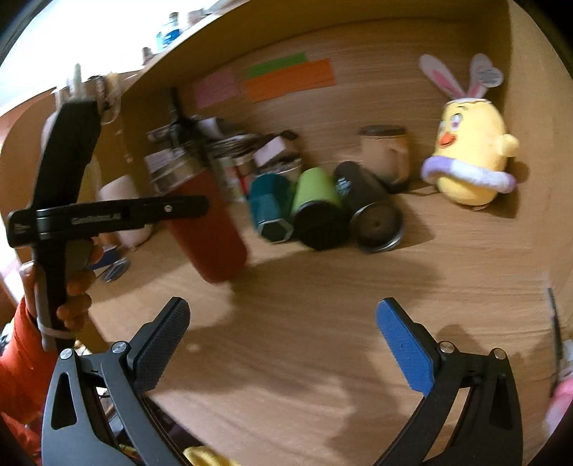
Q1. Which one is closer up, pixel (106,215) or pixel (236,384)?
A1. pixel (106,215)

Q2. Please tell me the depth of pixel (203,412) as seen from the camera.
A2. 12.1 cm

Q3. Please compare pixel (161,256) and pixel (417,255) and say which is nearer to the camera.
A3. pixel (417,255)

